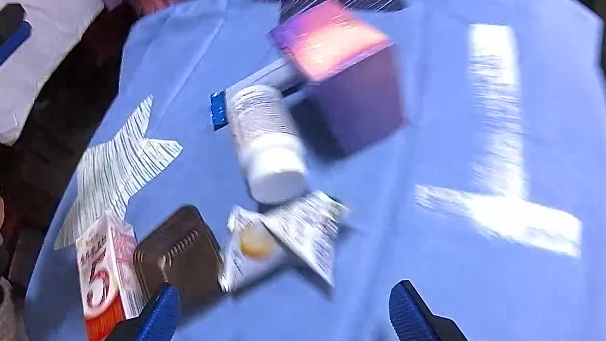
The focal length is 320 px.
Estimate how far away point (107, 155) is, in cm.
35.5
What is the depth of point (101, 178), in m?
0.342
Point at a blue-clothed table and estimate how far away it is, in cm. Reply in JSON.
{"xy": [465, 112], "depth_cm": 19.8}
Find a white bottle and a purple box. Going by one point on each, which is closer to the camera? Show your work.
White bottle: at (267, 138), depth: about 20.0 cm
Purple box: at (335, 70), depth: about 15.7 cm
Depths: 15.7 < 20.0
Closer to the camera: purple box
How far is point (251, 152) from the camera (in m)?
0.204
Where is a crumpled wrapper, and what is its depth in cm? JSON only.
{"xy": [283, 236], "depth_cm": 18.7}
